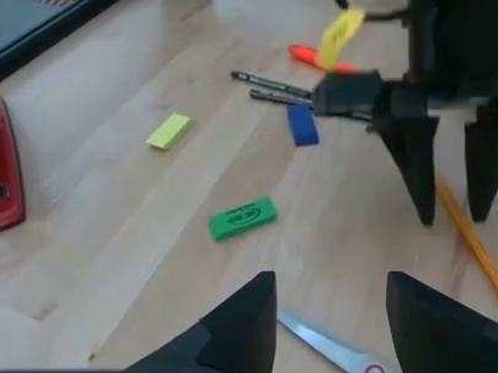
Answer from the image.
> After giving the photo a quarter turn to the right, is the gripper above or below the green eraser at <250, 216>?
Below.
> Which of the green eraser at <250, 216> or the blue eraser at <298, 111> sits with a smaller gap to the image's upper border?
The blue eraser.
